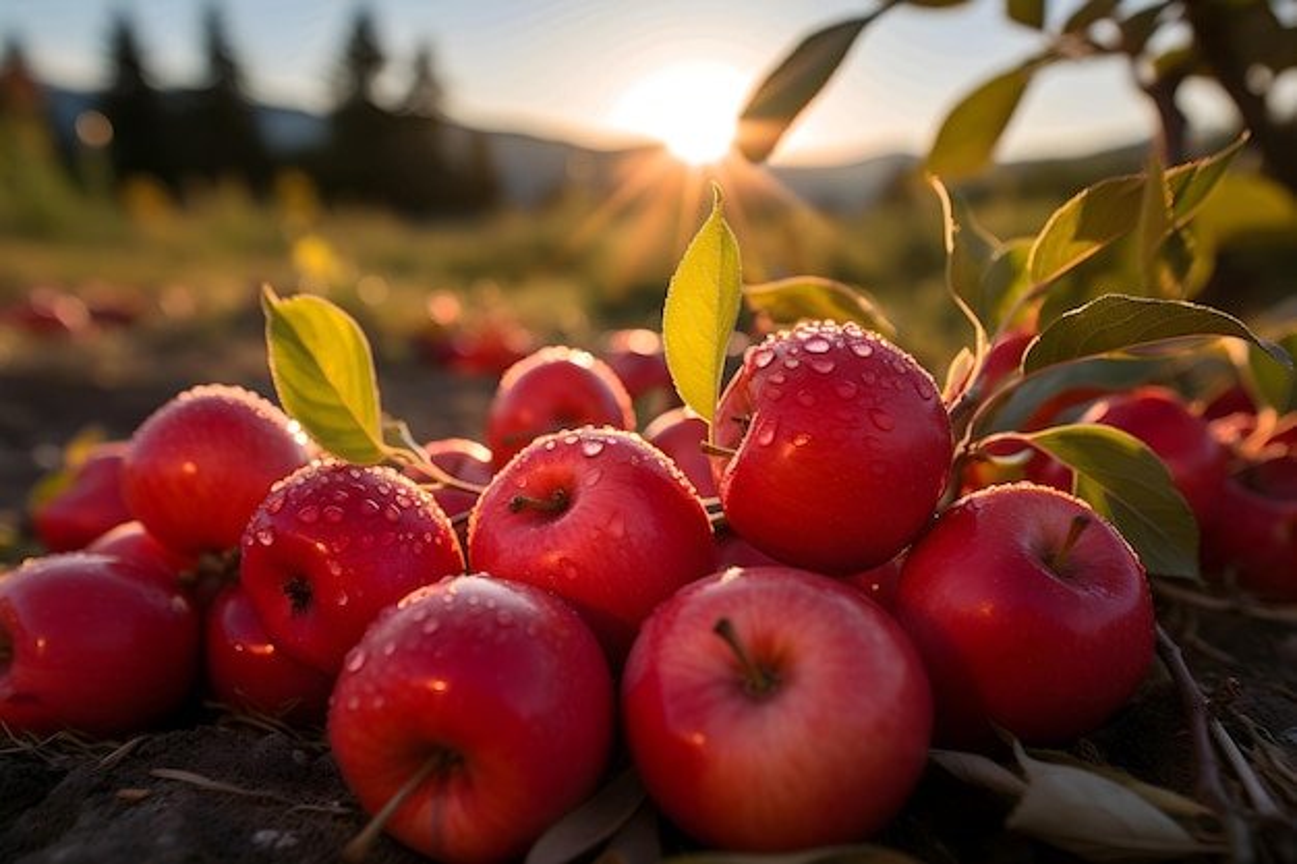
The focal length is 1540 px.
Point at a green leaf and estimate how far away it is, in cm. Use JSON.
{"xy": [1134, 330], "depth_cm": 41.6}
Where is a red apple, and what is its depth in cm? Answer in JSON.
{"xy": [775, 711], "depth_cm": 35.9}
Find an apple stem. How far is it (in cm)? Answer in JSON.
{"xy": [748, 664], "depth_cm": 35.9}
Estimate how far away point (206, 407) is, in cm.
51.8
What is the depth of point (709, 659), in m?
0.368
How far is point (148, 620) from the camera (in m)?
0.485
